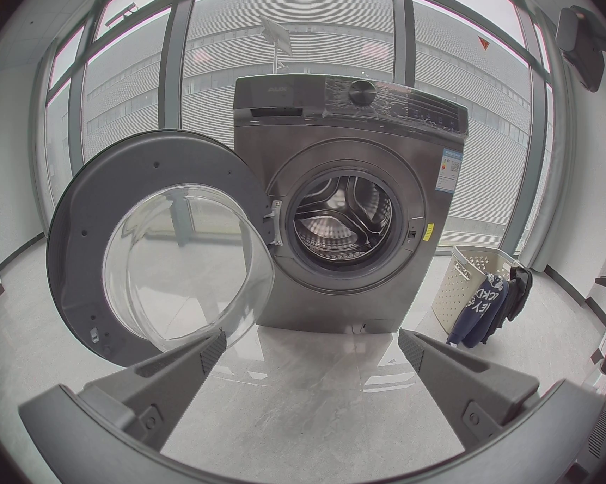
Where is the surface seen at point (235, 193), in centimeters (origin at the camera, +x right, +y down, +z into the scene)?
(-12.9, -9.3, 33.2)

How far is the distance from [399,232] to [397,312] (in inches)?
13.27

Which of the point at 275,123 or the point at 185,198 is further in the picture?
the point at 275,123

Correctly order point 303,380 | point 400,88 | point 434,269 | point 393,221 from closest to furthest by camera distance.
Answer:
point 400,88
point 393,221
point 303,380
point 434,269

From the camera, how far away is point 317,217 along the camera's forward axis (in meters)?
0.667

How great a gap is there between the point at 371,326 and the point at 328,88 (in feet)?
2.538

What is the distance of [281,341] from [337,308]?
0.264 meters

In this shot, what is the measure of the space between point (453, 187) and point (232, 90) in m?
1.285

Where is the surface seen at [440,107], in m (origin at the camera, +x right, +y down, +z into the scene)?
(0.325, -0.320, 0.305)

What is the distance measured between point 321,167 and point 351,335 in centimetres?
64.6

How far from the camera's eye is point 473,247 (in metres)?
0.681

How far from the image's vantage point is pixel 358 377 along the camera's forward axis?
531mm

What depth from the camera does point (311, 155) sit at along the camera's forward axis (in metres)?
0.402

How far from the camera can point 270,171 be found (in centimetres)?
42.9

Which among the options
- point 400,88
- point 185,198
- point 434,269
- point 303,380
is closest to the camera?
point 185,198

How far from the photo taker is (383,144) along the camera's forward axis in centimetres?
36.9

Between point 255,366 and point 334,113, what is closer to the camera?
point 334,113

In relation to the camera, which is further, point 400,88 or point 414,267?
point 414,267

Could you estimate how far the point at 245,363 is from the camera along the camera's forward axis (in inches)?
22.45

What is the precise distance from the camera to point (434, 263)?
46.93 inches

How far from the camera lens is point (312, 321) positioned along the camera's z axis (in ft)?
2.161

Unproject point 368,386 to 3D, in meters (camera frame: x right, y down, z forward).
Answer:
(0.217, 0.489, 0.496)

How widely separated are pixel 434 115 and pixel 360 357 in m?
0.791
